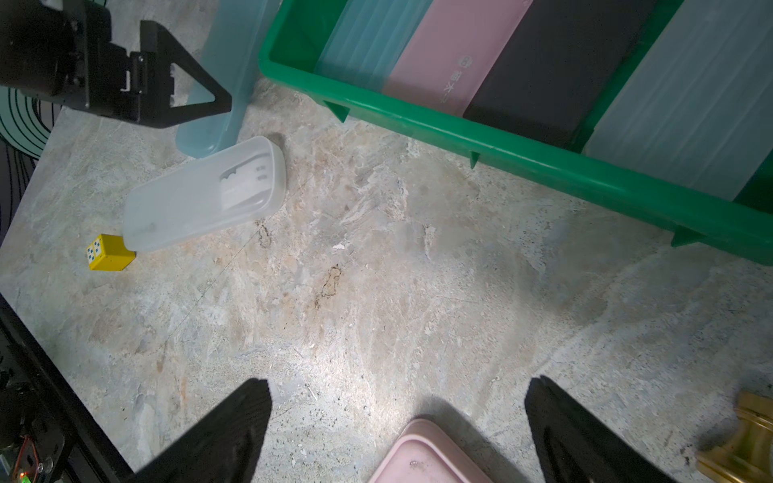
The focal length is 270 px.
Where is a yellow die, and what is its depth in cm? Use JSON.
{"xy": [108, 255], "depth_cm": 30.7}
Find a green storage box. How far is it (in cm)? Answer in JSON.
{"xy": [640, 192], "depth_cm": 12.5}
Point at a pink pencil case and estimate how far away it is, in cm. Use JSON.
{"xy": [463, 34], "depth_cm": 21.9}
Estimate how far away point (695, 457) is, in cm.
14.8
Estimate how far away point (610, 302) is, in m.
0.170
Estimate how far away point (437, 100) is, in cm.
21.6
